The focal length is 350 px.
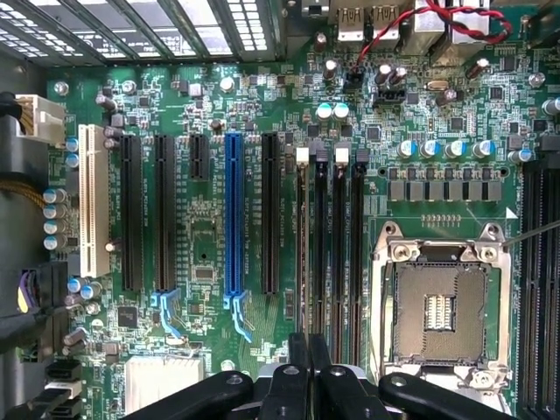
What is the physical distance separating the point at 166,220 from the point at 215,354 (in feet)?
0.280

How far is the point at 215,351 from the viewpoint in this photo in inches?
8.06

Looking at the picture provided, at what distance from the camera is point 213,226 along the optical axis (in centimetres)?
20.3

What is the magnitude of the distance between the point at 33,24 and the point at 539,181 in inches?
10.48

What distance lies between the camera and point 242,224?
7.88 inches

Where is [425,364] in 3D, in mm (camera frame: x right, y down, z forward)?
(83, 86, 194)

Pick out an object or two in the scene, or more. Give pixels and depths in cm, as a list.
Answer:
- CPU socket [438, 316]: 19.4 cm

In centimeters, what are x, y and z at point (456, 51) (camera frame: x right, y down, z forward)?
(8.9, -8.2, 17.1)

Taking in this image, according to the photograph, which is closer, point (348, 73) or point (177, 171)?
point (348, 73)

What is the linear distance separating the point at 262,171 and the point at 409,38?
0.333 ft

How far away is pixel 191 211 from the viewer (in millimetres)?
203

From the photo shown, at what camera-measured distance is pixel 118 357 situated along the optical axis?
0.209 m

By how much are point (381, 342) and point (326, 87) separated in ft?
0.488

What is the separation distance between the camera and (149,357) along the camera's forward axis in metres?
0.206

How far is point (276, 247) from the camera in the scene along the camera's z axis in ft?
0.644

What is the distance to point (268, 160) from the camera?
0.630 ft

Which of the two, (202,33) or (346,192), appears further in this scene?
(346,192)
